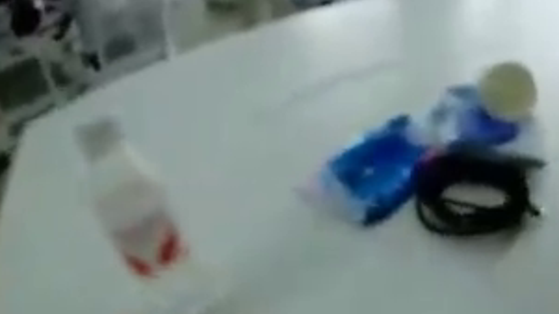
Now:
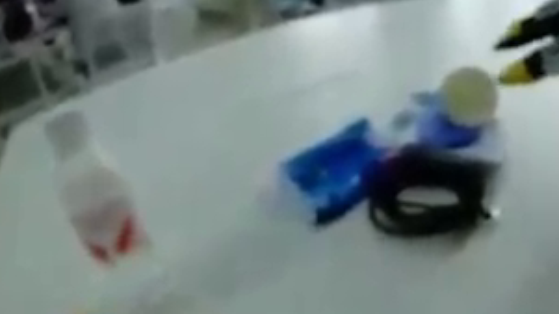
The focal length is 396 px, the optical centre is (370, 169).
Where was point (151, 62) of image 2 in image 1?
[162, 54]
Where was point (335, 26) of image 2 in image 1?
[356, 17]
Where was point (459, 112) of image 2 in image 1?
[498, 107]
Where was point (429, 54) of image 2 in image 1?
[456, 45]
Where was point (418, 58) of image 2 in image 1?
[445, 49]
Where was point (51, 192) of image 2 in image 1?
[72, 193]
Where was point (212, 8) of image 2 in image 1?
out of view
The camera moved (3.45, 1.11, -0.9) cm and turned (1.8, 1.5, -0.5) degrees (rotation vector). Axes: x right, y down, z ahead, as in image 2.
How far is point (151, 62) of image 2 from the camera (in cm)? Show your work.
Same point in image 1: (162, 54)
Lens distortion: too large to triangulate
Depth by eye ~ 205.3 cm
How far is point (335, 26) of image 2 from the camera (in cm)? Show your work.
Same point in image 1: (356, 17)
Lens distortion: too large to triangulate
Depth by eye ~ 110.2 cm
